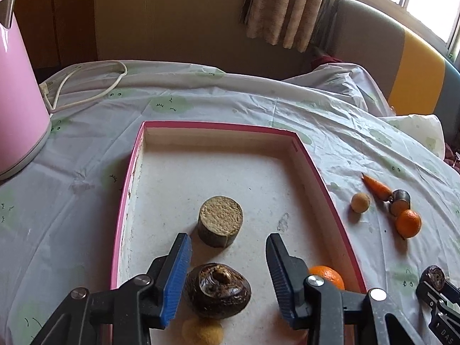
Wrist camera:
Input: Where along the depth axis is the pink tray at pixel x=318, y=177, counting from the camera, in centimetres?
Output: 21.9 centimetres
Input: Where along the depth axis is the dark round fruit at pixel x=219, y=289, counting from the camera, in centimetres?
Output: 12.6 centimetres
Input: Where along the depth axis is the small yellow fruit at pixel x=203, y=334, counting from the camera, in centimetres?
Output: 11.2 centimetres
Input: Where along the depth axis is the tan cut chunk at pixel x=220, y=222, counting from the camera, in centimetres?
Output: 16.6 centimetres
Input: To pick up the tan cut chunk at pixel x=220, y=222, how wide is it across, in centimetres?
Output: 3.4 centimetres
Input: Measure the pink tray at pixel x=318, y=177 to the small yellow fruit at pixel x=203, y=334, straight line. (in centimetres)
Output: 18.4 centimetres
